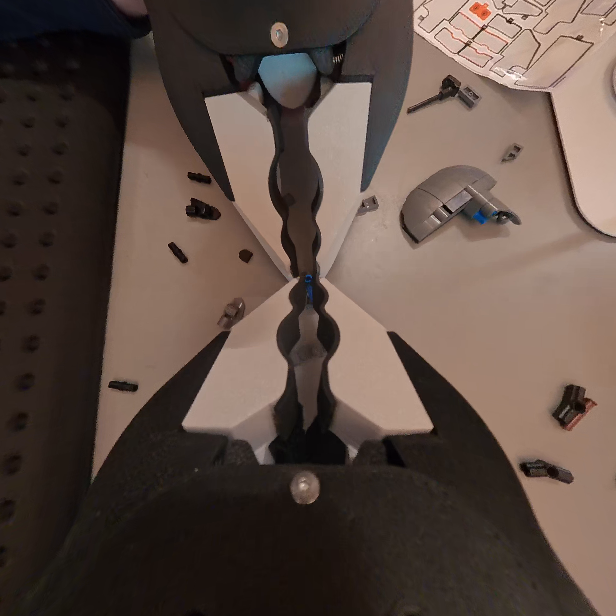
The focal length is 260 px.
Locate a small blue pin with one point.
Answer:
(309, 287)

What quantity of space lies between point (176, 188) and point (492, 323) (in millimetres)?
240

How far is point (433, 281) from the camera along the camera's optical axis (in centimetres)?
17.6

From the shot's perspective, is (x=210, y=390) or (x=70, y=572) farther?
(x=210, y=390)

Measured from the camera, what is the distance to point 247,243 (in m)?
0.183

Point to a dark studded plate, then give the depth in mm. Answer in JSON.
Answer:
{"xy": [50, 266], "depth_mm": 160}

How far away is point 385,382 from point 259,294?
0.391 ft

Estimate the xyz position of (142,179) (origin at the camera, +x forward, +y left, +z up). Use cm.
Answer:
(19.3, 12.4, 9.6)

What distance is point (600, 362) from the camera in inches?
6.43

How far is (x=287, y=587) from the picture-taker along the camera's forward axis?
1.51 inches

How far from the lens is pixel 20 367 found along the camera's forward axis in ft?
0.490

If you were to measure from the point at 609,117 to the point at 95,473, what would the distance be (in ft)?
1.404

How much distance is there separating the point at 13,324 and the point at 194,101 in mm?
168

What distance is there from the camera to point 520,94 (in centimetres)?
19.9

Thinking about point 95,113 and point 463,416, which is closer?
point 463,416

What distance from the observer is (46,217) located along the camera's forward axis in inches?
6.54

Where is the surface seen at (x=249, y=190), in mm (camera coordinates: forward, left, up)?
(125, 28, 57)

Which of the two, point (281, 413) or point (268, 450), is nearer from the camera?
point (281, 413)

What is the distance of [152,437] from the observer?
6.1cm
